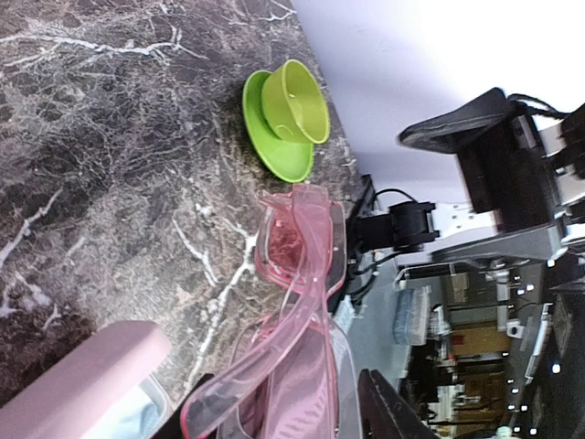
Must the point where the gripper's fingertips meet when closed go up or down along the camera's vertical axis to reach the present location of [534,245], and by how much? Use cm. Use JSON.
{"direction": "up", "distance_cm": 4.0}

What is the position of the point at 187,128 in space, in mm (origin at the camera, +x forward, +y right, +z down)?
(272, -89, -85)

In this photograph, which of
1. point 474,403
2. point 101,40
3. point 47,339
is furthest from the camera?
point 474,403

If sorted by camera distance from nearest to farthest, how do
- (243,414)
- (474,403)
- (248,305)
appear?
(243,414)
(248,305)
(474,403)

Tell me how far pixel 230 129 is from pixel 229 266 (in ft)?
0.478

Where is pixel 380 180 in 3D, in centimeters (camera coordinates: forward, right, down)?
(73.5, 23.3, -9.7)

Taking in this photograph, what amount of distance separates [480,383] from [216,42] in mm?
4723

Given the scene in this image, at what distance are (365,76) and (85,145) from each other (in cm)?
60.8

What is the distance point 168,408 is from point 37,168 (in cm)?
19.6

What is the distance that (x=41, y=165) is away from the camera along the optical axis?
15.6 cm

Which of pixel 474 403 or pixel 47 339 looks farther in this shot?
pixel 474 403

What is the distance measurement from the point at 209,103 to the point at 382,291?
0.550 metres

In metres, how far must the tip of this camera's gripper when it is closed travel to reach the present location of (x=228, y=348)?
0.197

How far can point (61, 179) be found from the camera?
16.8cm

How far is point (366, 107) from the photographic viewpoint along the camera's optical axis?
2.179 feet

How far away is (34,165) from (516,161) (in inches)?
12.05

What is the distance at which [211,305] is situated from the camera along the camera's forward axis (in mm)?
264

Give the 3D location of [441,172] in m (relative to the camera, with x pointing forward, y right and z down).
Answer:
(0.662, 0.363, -0.112)

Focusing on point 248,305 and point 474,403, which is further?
point 474,403

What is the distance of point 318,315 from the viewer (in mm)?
109

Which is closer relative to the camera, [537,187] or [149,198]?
[537,187]

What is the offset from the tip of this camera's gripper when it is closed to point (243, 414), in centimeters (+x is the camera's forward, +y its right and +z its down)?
(-1.9, -1.4, -0.1)

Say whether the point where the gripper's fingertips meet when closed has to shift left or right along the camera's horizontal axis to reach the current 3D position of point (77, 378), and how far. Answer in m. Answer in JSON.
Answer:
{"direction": "left", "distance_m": 0.093}

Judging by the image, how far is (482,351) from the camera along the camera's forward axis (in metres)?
3.580

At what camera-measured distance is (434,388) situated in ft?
9.874

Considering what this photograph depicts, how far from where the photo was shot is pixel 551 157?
0.163 meters

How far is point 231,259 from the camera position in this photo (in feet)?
0.972
